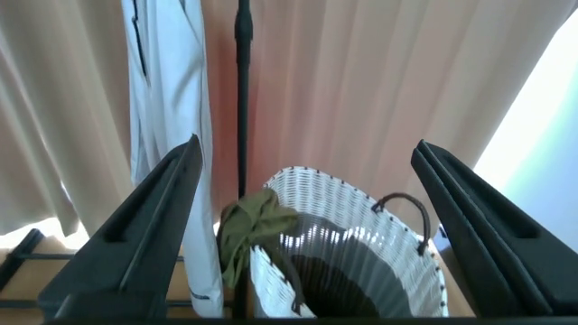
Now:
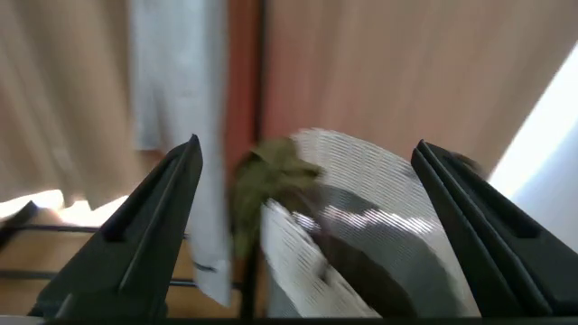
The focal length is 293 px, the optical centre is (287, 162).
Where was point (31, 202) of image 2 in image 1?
[35, 231]
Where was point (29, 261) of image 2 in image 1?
[38, 288]
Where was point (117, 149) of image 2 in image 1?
[116, 181]
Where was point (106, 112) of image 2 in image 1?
[105, 151]
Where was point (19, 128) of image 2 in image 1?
[25, 168]
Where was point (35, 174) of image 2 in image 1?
[39, 207]
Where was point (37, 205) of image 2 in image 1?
[42, 233]
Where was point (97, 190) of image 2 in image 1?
[96, 217]
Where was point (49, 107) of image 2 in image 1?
[52, 148]
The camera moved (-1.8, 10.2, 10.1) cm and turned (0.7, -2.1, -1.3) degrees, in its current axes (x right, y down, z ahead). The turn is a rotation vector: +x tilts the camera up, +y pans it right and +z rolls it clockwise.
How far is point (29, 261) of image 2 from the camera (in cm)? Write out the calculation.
In image 1: (38, 288)
Lens distortion: small
Without the rotation = (38, 288) rotated by (-0.7, 2.1, 1.3) degrees = (52, 283)
Shift in x = 52 - 29 = 23 px
Pixels from centre = 52 - 287 = -235 px
Depth = (focal length * move right - pixels from centre * move ahead) / shift = (293 * (-1.8) - (-235) * 10.1) / 23 = (-527.4 - (-2373.5)) / 23 = 1846.1 / 23 = 80.3 cm
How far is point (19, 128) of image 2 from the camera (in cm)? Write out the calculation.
In image 1: (25, 168)
Lens distortion: small
Without the rotation = (25, 168) rotated by (-0.7, 2.1, 1.3) degrees = (44, 166)
Shift in y = 166 - 128 = 38 px
Pixels from centre = 166 - 162 = 4 px
Depth = (focal length * move down - pixels from centre * move ahead) / shift = (293 * 10.2 - 4 * 10.1) / 38 = (2988.6 - 40.4) / 38 = 2948.2 / 38 = 77.6 cm
